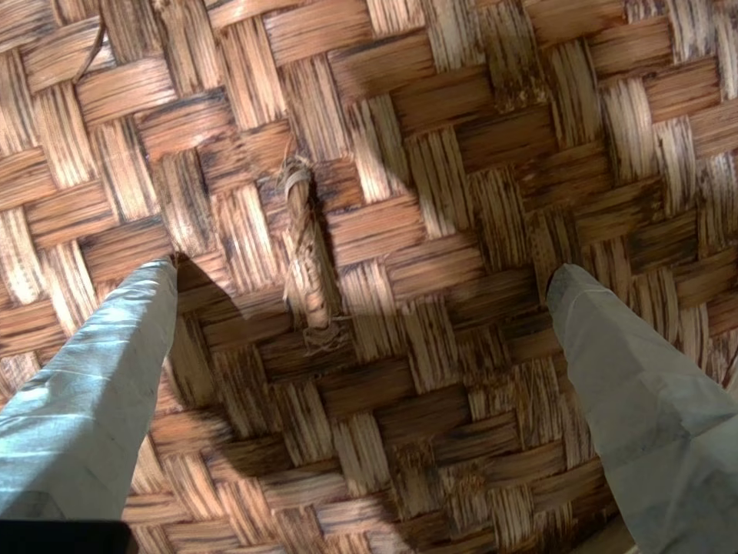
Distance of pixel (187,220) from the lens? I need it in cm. Around 12.7 cm.
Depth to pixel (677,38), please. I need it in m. About 0.133 m from the camera.
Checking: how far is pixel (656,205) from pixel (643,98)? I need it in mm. Straight line: 28 mm.
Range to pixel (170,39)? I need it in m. 0.120 m, roughly.
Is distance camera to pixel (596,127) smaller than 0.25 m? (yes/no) Yes.
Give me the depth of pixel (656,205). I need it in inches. Close to 5.5 in.
